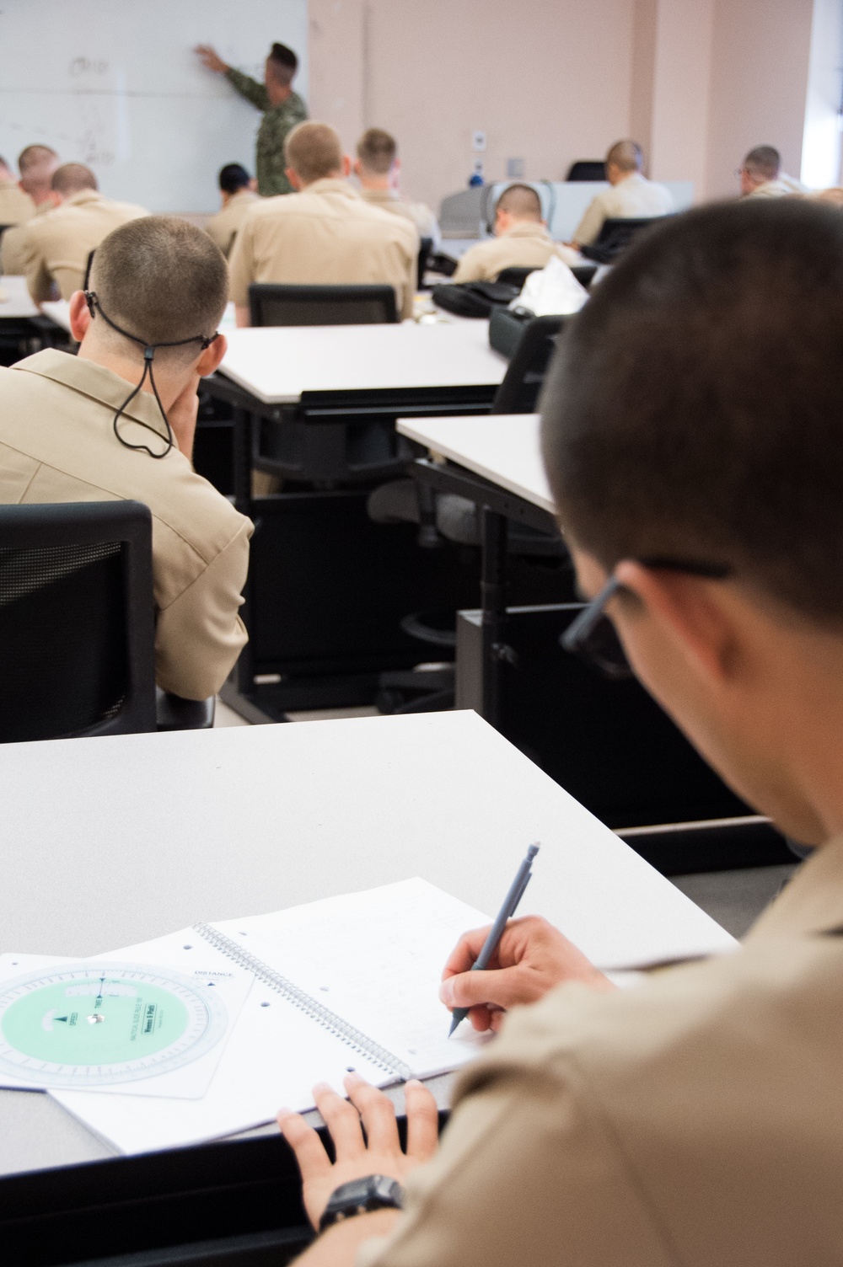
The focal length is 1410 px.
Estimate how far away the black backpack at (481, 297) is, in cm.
425.8
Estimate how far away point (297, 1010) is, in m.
0.917
